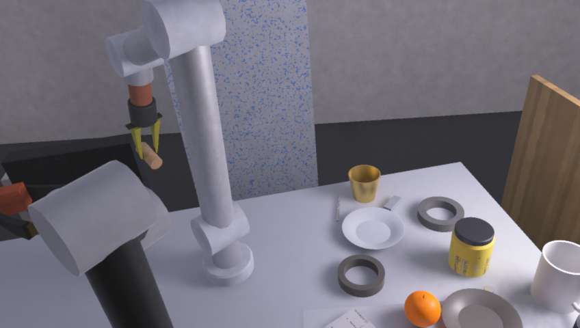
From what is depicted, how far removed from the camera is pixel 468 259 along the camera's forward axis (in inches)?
37.35

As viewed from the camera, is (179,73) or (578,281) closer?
(179,73)

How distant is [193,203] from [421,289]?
187.4 cm

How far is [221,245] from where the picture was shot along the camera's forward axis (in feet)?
3.139

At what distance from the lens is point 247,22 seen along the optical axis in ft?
6.298

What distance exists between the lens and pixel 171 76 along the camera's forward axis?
1.991 meters

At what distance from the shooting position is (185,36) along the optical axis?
66.6 cm

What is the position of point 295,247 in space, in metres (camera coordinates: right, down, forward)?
(0.013, 0.208, 1.105)

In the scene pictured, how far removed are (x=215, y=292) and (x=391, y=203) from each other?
51.1cm

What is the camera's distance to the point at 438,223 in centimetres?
109.7

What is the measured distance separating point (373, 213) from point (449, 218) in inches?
7.63

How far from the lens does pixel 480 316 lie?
0.895 meters

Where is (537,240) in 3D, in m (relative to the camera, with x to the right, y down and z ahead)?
(0.735, 0.229, 1.325)

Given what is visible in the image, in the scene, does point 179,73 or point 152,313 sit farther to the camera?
point 179,73

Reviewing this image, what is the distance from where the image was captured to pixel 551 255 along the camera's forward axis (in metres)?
0.917

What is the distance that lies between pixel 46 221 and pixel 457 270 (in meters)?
0.843

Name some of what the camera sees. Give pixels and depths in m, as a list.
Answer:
- cylinder (150, 156): 1.211 m
- cup (364, 176): 1.251 m
- plate (373, 227): 1.133 m

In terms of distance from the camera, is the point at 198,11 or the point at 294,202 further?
the point at 294,202
